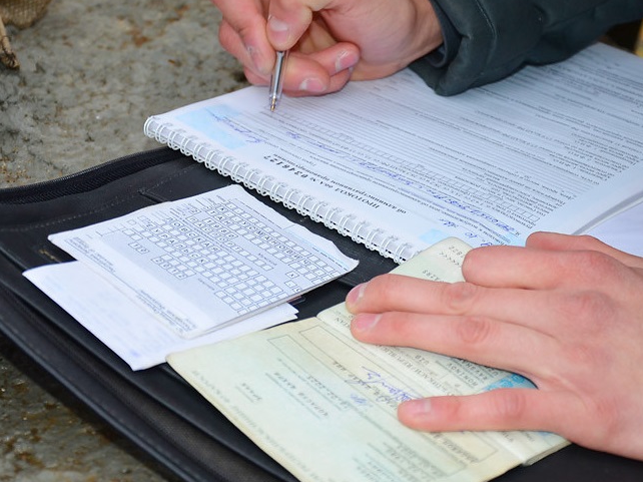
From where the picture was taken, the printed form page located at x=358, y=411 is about 0.50 meters away.
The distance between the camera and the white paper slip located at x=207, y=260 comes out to 0.57 meters.
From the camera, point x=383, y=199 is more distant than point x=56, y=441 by 0.09 meters.
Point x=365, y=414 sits 0.50 meters from the camera.
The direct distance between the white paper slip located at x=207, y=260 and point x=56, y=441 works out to 0.09 meters.
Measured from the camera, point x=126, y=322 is 0.53 meters away.
